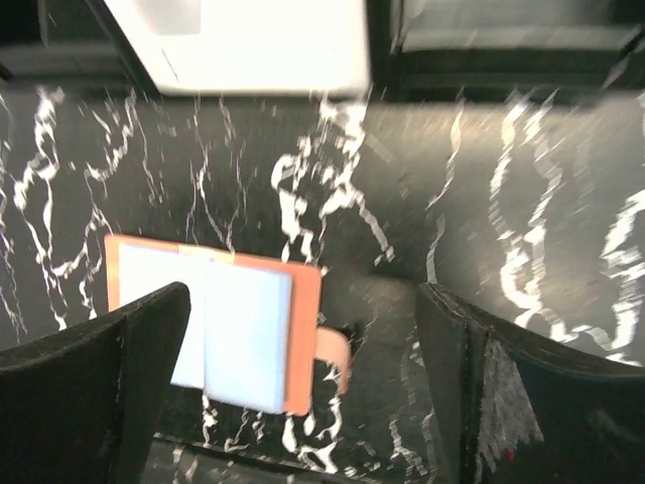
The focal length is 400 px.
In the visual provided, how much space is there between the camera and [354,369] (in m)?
0.257

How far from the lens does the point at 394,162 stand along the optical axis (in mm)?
228

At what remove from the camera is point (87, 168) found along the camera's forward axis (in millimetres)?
282

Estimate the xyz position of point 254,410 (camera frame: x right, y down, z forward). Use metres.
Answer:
(-0.049, 0.118, 0.282)

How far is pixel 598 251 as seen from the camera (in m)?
0.210

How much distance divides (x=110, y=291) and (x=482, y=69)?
28.4 centimetres

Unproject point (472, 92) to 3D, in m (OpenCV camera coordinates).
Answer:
(0.080, -0.083, 0.212)

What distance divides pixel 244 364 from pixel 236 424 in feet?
0.183

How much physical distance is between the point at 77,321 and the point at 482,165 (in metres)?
0.314

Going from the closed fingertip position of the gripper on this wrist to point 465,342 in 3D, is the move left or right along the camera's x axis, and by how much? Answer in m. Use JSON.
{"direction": "right", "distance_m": 0.045}

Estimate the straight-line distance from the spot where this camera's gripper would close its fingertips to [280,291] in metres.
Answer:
0.104

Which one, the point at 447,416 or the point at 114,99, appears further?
the point at 114,99

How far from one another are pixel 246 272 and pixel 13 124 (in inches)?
8.40

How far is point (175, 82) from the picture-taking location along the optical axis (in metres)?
0.215

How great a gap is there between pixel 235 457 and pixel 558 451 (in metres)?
0.283

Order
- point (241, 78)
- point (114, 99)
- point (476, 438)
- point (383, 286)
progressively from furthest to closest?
point (114, 99) > point (383, 286) > point (241, 78) > point (476, 438)

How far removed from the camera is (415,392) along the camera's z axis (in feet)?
0.818

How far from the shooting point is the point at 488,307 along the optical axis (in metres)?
0.229

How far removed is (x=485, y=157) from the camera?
0.708 feet

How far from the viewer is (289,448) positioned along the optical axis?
280mm

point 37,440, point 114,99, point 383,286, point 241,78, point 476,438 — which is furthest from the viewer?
point 114,99

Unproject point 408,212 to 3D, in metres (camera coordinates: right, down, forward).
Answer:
(0.050, -0.019, 0.231)

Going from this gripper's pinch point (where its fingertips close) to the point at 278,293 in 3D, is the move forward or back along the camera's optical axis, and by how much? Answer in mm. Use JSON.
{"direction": "forward", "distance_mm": 102}

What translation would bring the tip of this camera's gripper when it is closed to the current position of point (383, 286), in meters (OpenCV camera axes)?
(0.045, 0.008, 0.093)

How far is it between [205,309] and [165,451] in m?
0.138

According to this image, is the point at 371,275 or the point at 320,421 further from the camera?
the point at 320,421

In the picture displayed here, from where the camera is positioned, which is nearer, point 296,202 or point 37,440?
point 37,440
